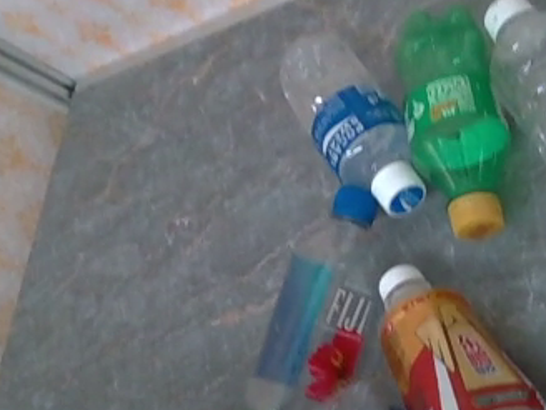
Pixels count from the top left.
Input: Should I tell a person facing the camera to turn to their right from the green bottle located at 455,125 to find the blue-labelled bottle located at 327,297?
A: yes
B: no
Output: A
Input: If y increases upward from the bottom of the image, is the y of the green bottle located at 455,125 minus the y of the blue-labelled bottle located at 327,297 positive or negative?
A: positive
B: negative
Output: A
Input: If a loop walks image rows from top to bottom, which of the blue-labelled bottle located at 327,297 or the white cap located at 508,5 does it hit first?
A: the white cap
B: the blue-labelled bottle
Output: A
Input: If you kept only the pixel columns with index below width / 2, would the white cap located at 508,5 still be visible?
A: yes
B: no
Output: B
Input: If the robot exchanged the positions of the white cap located at 508,5 and the blue-labelled bottle located at 327,297, would the blue-labelled bottle located at 327,297 appear on the left or right of the white cap located at 508,5?
A: left
B: right
Output: B
